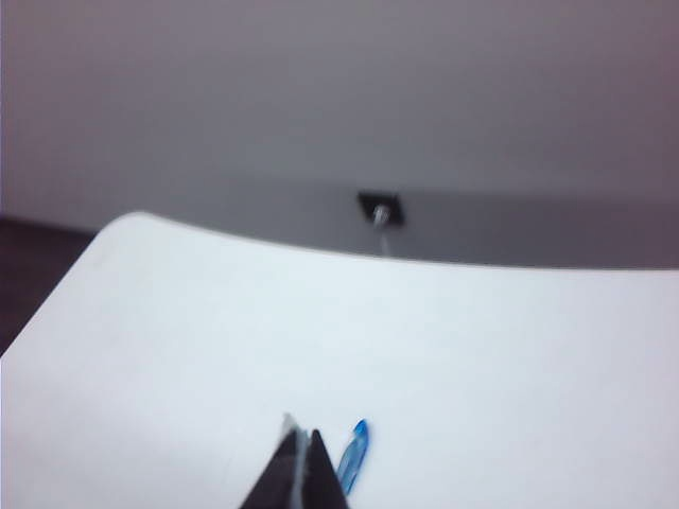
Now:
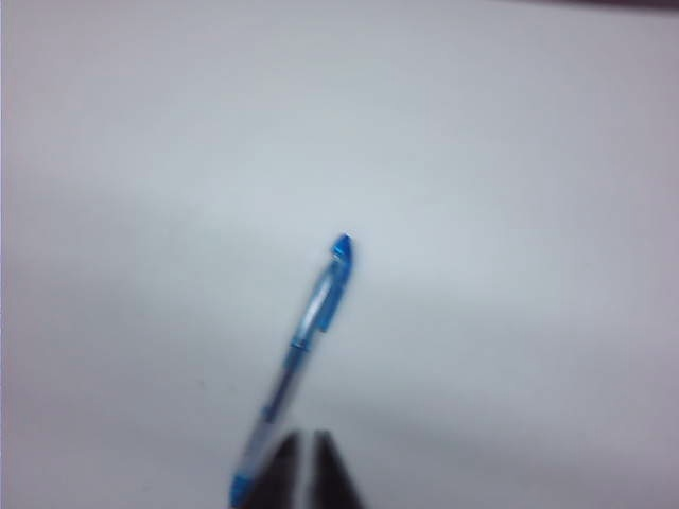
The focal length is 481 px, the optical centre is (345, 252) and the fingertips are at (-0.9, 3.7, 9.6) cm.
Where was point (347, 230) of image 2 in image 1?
[364, 417]
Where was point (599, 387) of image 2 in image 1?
out of view
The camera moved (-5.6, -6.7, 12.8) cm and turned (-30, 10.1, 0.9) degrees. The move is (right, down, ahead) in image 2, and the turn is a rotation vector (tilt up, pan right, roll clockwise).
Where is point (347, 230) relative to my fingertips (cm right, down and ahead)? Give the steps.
In image 1: (364, 417)
Lens distortion: small
Without the rotation = (364, 417) rotated by (30, -10.1, -0.9) degrees = (278, 158)
Parallax in y = 158 - 230 = -72 px
Pixels from centre = 158 - 252 = -94 px
Depth = (focal length * move down - pixels from centre * move ahead) / parallax = (481 * (-6.7) - (-94) * 12.8) / (-72) = (-3222.7 - (-1203.2)) / (-72) = -2019.5 / (-72) = 28.0 cm
Right of the camera = (x - centre x) * depth / focal length = (347 - 345) * 28.0 / 481 = 0.1 cm
Down from the camera = (y - centre y) * depth / focal length = (230 - 252) * 28.0 / 481 = -1.3 cm
From the fingertips = (right, down, depth) - fingertips = (0.1, -1.3, 28.0) - (-0.9, 3.7, 9.6) = (1.0, -5.0, 18.4) cm
If I closed now, would that point be between the fingertips? no
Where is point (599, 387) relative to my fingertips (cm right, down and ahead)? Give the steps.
In image 1: out of view, so can't triangulate
Depth by eye ~ 24.1 cm
Right of the camera = (x - centre x) * depth / focal length = (599 - 345) * 24.1 / 481 = 12.7 cm
Down from the camera = (y - centre y) * depth / focal length = (387 - 252) * 24.1 / 481 = 6.8 cm
From the fingertips = (right, down, depth) - fingertips = (12.7, 6.8, 24.1) - (-0.9, 3.7, 9.6) = (13.6, 3.1, 14.5) cm
If I closed now, would that point be between the fingertips? no
